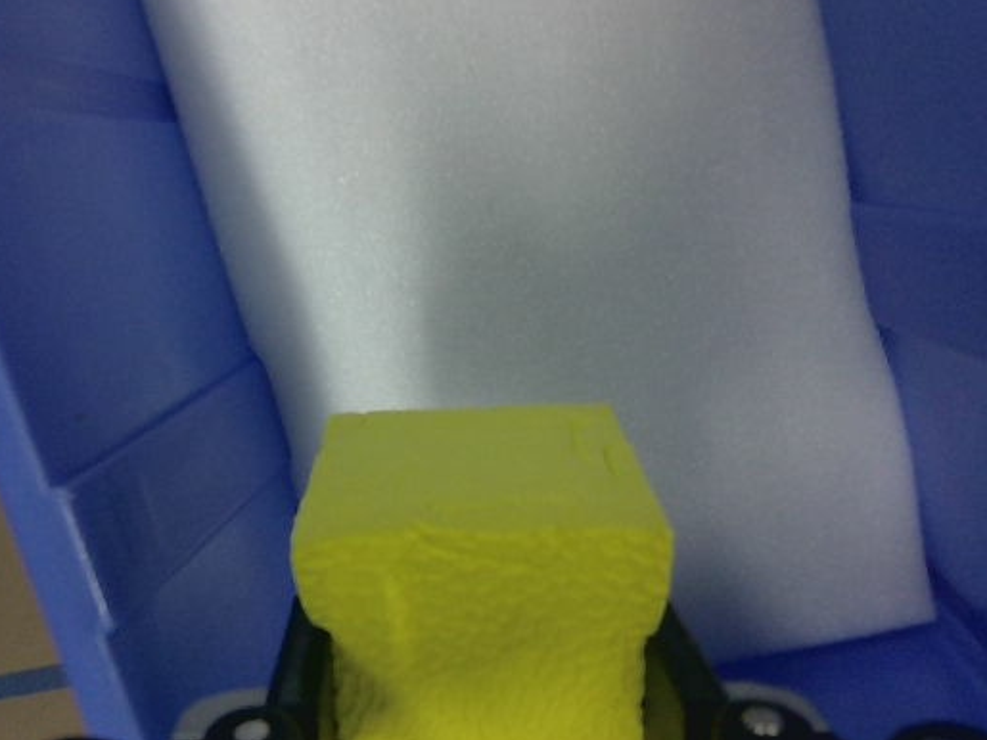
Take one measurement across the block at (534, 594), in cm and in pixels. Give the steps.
True size ≈ 6.0 cm
Endpoints: (299, 594), (667, 594)
Size in the image = 667 - 299 = 368 px
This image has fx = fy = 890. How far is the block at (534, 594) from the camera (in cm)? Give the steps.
Distance from the camera = focal length · true size / size in the image = 890 · 6.0 / 368 = 14.5 cm
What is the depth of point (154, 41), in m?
0.250
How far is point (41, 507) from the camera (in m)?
0.162
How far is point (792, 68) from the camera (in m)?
0.226
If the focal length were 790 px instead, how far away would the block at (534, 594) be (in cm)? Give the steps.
Distance from the camera = focal length · true size / size in the image = 790 · 6.0 / 368 = 12.9 cm
